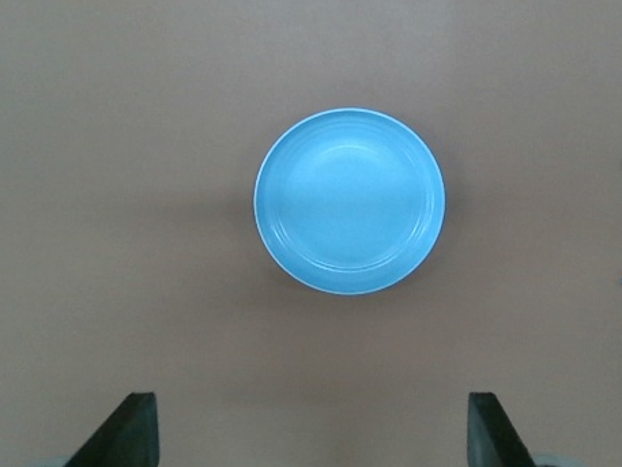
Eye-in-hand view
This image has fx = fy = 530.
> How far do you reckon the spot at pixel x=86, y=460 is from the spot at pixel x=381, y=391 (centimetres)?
54.2 centimetres
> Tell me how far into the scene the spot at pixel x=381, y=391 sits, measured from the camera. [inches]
24.7 inches
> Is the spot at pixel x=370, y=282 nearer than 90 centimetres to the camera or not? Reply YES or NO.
YES
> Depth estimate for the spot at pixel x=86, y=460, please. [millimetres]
121 millimetres
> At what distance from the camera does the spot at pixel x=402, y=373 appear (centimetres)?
62.1 centimetres
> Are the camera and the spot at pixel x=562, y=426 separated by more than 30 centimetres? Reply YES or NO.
YES
